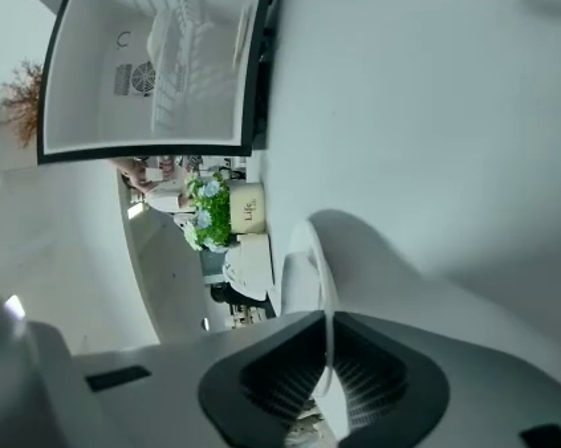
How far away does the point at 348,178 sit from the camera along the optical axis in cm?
13.8

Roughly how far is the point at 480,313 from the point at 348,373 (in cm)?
7.1

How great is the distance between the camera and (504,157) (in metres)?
0.04

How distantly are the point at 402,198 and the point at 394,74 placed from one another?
2.74 inches

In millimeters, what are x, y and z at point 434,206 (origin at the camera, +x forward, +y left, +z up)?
(72, -68, 8)

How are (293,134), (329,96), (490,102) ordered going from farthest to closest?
1. (293,134)
2. (329,96)
3. (490,102)

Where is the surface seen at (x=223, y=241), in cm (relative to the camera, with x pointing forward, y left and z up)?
(46.2, 12.9, -4.0)

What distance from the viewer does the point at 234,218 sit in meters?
0.46

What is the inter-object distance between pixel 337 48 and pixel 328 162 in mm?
100

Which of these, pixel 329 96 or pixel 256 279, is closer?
pixel 329 96

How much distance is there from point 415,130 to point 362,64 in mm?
69

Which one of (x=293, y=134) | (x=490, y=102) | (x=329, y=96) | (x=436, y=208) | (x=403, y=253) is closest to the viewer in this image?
(x=490, y=102)

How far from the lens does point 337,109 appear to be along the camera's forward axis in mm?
141

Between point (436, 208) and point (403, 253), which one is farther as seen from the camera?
point (403, 253)

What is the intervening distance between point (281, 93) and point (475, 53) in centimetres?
30.5

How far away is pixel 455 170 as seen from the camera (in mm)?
59

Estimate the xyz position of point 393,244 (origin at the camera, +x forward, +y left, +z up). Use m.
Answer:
(0.100, -0.063, -0.012)

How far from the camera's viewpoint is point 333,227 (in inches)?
6.45

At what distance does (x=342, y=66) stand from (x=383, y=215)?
122 millimetres

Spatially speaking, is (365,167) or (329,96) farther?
(329,96)

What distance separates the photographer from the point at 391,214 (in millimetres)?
99

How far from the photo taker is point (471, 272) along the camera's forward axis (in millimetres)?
56

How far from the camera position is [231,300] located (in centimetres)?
221.4
